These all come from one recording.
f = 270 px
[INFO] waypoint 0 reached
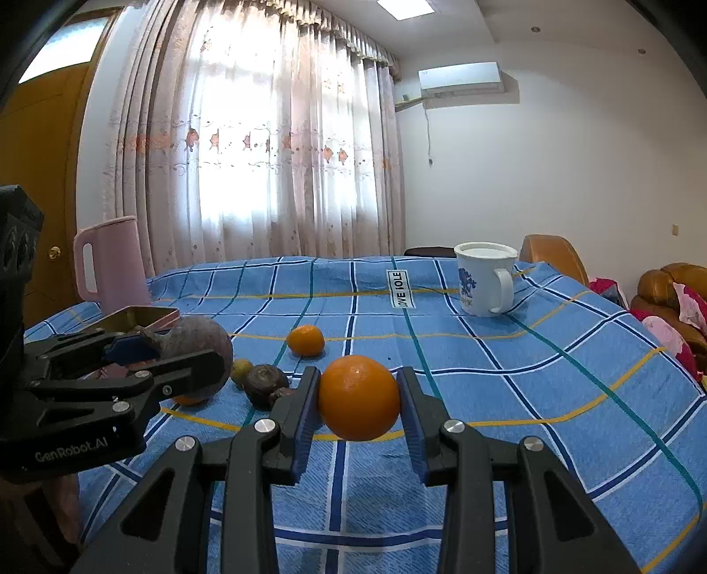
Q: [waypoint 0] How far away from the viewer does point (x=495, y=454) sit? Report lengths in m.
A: 0.07
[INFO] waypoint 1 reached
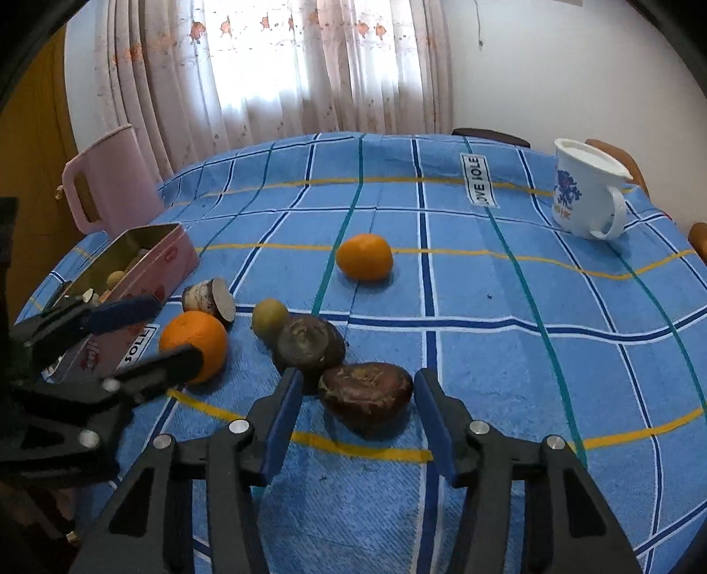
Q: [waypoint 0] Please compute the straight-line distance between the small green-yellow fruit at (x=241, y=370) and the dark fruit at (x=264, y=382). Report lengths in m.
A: 0.04
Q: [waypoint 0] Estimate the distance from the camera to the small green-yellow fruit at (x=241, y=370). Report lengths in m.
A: 0.23
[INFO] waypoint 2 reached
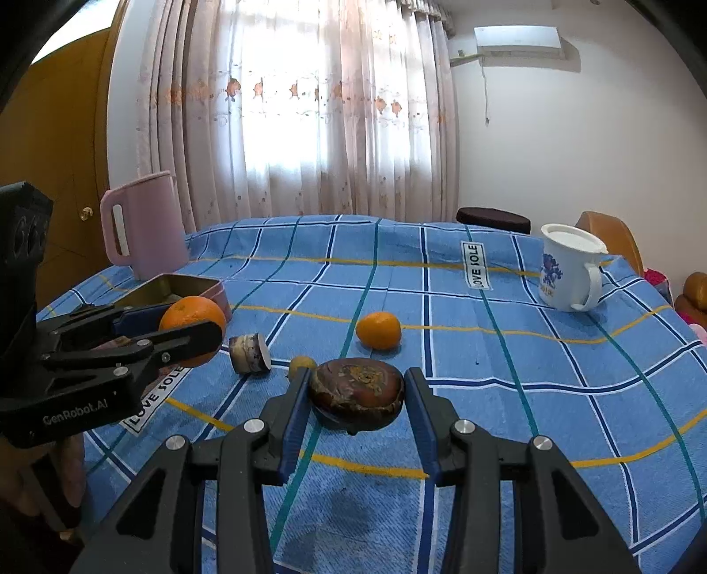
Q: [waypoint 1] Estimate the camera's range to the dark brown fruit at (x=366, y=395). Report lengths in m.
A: 0.11
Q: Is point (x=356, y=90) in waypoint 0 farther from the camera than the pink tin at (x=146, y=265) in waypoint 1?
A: yes
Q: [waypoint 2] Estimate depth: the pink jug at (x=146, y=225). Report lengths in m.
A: 0.41
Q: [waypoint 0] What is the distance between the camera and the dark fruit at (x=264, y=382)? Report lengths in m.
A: 0.21
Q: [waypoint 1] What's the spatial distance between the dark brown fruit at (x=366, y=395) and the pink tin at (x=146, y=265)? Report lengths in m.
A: 0.22
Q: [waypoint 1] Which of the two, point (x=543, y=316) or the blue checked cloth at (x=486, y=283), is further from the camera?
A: blue checked cloth at (x=486, y=283)
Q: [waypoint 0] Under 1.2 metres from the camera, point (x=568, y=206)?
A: no
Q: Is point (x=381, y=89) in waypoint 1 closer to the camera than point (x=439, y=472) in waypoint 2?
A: no
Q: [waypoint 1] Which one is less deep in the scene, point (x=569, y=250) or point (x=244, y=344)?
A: point (x=244, y=344)
